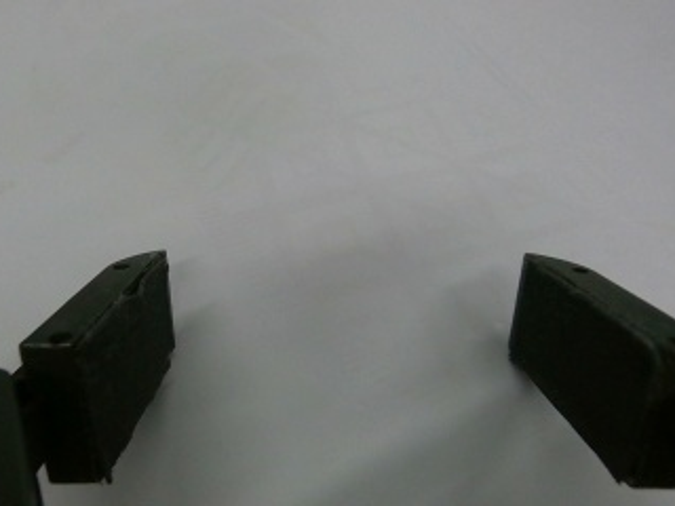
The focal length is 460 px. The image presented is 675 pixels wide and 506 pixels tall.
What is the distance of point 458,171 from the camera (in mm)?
139

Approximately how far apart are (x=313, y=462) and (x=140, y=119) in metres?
0.115

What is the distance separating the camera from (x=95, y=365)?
0.208 ft

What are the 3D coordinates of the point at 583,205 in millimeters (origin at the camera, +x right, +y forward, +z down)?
(69, 136, -14)

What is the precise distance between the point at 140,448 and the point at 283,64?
12.7cm

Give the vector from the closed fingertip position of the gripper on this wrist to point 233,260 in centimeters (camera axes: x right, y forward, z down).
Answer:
(-2.8, 0.7, -0.6)

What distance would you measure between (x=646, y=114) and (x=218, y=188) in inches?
5.44

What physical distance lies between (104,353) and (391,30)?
0.498ft

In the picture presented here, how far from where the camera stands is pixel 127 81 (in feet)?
0.494

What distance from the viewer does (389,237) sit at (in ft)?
0.417

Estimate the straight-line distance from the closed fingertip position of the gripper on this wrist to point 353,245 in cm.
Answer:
1.5

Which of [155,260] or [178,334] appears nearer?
[155,260]

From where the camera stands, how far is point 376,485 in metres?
0.097

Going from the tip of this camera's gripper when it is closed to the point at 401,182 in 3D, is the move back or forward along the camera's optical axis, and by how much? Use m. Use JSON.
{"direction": "forward", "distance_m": 0.022}

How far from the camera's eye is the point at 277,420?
0.102 metres

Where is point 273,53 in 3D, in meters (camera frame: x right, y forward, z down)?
(-0.023, 0.160, -0.071)

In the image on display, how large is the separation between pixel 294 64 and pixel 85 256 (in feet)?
0.309

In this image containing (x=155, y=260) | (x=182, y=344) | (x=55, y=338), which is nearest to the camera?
(x=55, y=338)

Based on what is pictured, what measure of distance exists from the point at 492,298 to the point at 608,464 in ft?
0.168

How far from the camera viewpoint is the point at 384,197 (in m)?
0.133

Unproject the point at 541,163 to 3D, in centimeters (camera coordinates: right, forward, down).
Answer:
(6.1, 14.3, -2.7)

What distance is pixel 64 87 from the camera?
148 mm

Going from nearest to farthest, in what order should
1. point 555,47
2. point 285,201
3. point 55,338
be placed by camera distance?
1. point 55,338
2. point 285,201
3. point 555,47

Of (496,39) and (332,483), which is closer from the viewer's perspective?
(332,483)

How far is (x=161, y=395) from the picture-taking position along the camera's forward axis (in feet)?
0.338

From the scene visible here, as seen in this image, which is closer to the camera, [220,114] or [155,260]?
[155,260]

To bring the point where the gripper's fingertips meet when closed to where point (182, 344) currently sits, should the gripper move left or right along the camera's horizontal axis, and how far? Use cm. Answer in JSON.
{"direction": "left", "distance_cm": 3.7}
